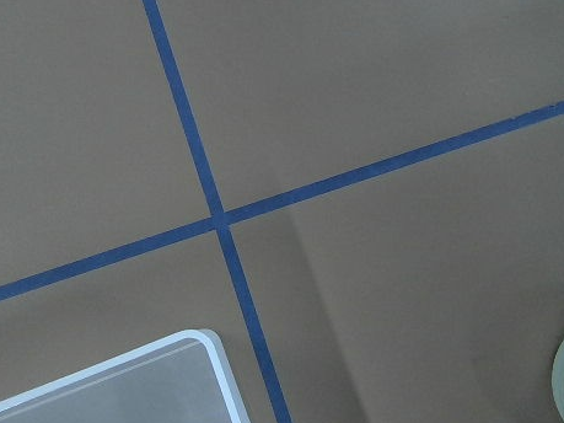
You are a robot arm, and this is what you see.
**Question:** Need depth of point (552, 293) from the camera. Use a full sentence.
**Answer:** Relative to the camera, point (552, 293) sits at a depth of 41.7 cm.

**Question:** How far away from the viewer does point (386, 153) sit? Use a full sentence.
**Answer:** In this image, the depth of point (386, 153) is roughly 42.5 cm.

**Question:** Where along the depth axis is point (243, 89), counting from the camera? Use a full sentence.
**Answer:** From where the picture was taken, point (243, 89) is about 42.8 cm away.

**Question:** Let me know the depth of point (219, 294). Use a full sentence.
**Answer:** Point (219, 294) sits 41.3 cm from the camera.

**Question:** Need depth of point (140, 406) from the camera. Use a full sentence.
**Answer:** In camera coordinates, point (140, 406) has a depth of 40.3 cm.

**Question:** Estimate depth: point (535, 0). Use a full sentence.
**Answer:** The estimated depth of point (535, 0) from the camera is 43.9 cm.

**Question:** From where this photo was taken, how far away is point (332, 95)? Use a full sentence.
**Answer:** Seen from the camera, point (332, 95) lies at a depth of 42.9 cm.

